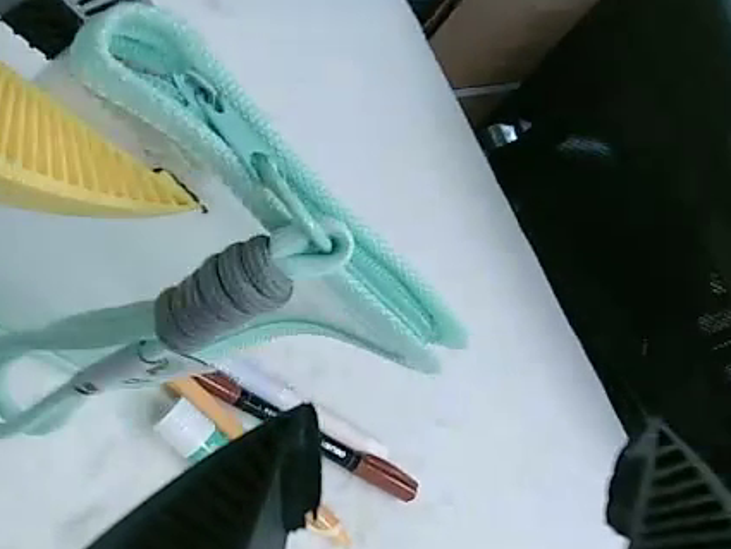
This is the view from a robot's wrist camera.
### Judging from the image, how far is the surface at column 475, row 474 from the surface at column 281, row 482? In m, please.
Roughly 0.355 m.

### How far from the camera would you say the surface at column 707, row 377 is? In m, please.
Approximately 0.643 m.

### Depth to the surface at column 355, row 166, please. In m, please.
The camera is 0.505 m from the surface at column 355, row 166.

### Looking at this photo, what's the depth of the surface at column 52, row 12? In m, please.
It's 0.167 m away.

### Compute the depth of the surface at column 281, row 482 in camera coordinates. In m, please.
The camera is 0.117 m from the surface at column 281, row 482.

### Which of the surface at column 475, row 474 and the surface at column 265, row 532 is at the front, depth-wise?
The surface at column 265, row 532 is closer to the camera.

